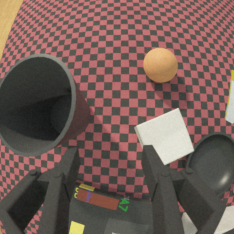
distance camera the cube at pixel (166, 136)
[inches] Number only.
5.4
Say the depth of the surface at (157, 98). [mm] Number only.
188
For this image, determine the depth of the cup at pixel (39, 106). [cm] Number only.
16.5
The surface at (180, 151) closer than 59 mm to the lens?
No.
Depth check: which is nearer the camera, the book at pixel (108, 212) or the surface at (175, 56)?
book at pixel (108, 212)
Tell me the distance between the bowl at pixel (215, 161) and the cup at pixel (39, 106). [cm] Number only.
24.5
